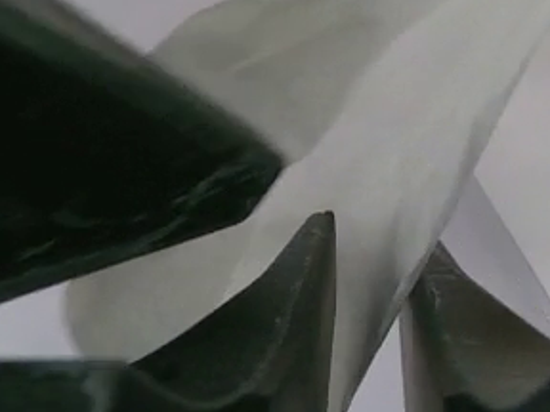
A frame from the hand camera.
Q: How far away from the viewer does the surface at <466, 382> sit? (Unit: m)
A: approx. 0.068 m
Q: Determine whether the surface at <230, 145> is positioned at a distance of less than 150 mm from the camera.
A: yep
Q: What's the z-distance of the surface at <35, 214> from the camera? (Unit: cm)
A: approx. 10.1 cm
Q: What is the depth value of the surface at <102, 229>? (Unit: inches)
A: approx. 4.2 in
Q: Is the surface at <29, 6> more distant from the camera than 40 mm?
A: yep
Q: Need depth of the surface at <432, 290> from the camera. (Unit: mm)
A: approx. 98 mm
